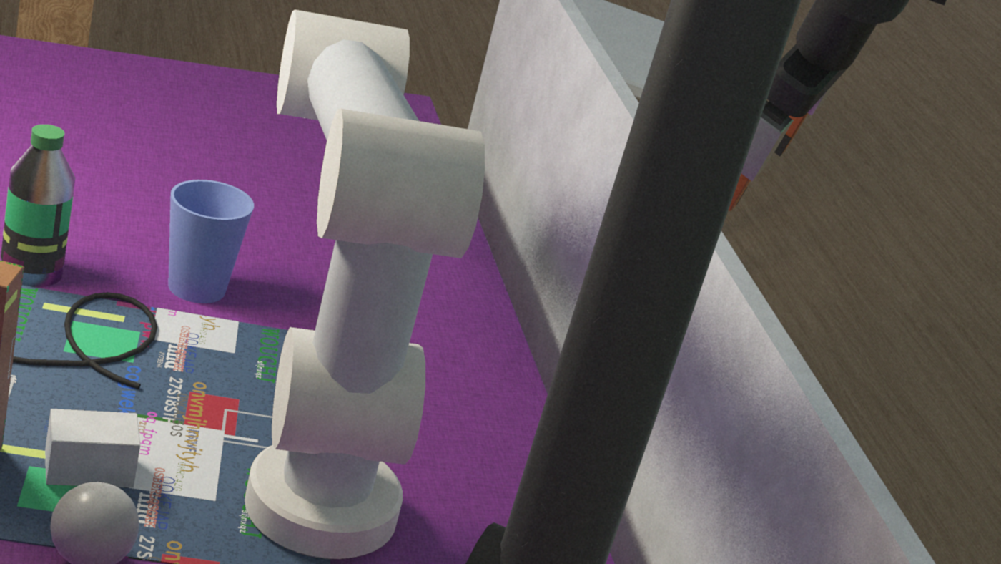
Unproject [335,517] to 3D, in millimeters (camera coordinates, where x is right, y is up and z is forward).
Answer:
(-135, -193, 1367)

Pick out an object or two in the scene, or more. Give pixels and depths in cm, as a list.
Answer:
- bottle (39, 209): 159.0 cm

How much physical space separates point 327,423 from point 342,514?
9.5 centimetres

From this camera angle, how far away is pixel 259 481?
138.5 centimetres

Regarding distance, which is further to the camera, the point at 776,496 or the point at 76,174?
the point at 76,174

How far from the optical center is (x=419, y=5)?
4649mm

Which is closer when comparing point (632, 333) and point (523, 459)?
point (632, 333)

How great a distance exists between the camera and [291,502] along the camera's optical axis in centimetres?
137.1

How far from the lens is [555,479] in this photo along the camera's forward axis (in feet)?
3.403

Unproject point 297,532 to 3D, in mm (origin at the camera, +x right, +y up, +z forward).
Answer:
(-165, -203, 1359)

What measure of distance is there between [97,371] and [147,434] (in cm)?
10.1

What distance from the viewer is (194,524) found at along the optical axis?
137.2 cm

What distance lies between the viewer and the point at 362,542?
1.375 metres

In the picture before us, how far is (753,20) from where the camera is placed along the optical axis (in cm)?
90.7

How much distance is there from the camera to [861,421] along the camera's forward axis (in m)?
3.189

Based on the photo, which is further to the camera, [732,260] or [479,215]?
[479,215]

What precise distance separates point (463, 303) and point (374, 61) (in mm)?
402

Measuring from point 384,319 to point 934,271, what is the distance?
2830 millimetres
